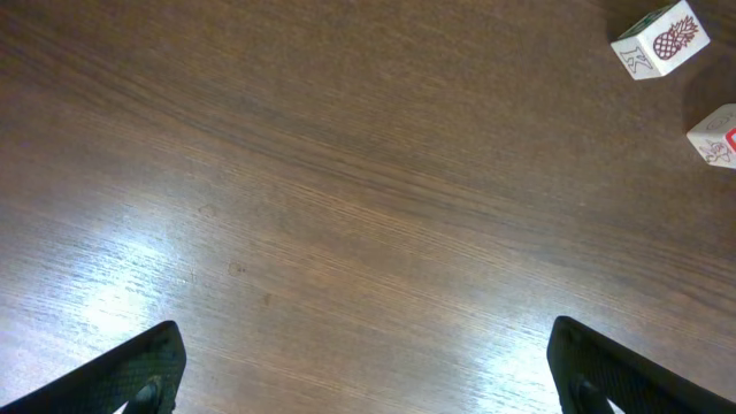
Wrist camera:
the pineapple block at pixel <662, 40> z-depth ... 216 mm
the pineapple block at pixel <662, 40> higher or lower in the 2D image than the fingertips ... higher
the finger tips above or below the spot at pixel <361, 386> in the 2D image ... above
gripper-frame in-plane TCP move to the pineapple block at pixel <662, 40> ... right 172 mm / up 65 mm
